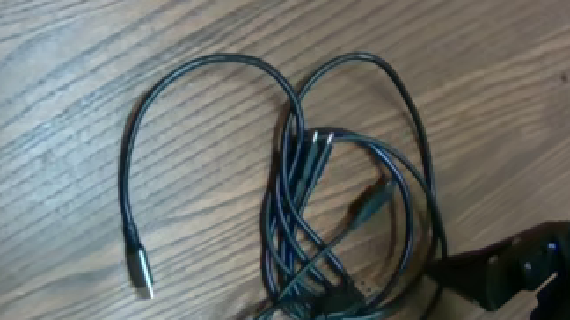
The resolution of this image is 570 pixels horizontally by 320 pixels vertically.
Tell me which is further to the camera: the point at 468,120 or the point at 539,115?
the point at 539,115

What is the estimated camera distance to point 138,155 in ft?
1.060

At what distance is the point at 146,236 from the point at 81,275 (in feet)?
0.141

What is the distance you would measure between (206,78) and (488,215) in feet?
0.786

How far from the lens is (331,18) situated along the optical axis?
38.9 centimetres

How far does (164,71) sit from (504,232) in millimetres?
285

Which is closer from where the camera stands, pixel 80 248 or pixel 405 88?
pixel 80 248

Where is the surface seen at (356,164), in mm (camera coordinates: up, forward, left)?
(-4, 394, -46)

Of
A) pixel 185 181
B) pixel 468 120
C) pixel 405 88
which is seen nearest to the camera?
pixel 185 181

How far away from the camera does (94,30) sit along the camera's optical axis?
31.5cm

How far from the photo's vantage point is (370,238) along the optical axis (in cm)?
39.7

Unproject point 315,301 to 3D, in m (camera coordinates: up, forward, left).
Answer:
(-0.092, 0.371, -0.019)

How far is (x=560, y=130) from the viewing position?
48.5 cm

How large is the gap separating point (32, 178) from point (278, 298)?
0.165 m

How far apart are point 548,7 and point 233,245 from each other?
0.314 meters

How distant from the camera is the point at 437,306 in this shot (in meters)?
0.423

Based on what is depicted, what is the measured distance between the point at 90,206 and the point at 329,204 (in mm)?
156

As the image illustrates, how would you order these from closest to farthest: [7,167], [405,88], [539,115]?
[7,167] → [405,88] → [539,115]

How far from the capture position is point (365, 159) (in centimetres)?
39.7

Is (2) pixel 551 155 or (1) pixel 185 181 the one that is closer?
(1) pixel 185 181

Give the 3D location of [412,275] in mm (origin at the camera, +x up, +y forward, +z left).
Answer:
(-82, 412, -88)

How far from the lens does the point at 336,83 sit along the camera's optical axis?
38.9 centimetres

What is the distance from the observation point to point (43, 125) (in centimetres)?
29.9
